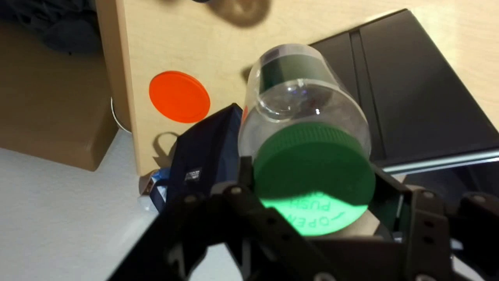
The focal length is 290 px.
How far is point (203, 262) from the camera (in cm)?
87.0
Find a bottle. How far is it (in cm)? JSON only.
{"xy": [305, 139], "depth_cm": 13.2}
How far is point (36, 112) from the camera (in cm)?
82.8
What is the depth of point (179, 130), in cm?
80.2
